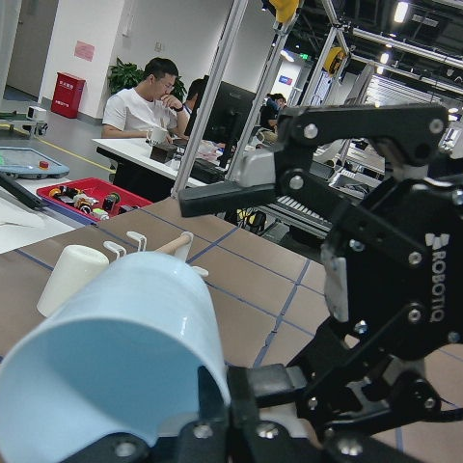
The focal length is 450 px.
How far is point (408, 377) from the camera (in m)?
0.201
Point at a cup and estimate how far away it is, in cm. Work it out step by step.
Position in the image: (80, 264)
Opposite edges: (41, 294), (95, 249)
Size in the image = sqrt((95 - 41)**2 + (294 - 249)**2) = 70 px
Physical size ~ 8.4 cm
Distance = focal length * physical size / size in the image = 450 * 8.4 / 70 = 54.0 cm
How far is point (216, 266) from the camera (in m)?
1.061
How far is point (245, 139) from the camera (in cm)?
192.7
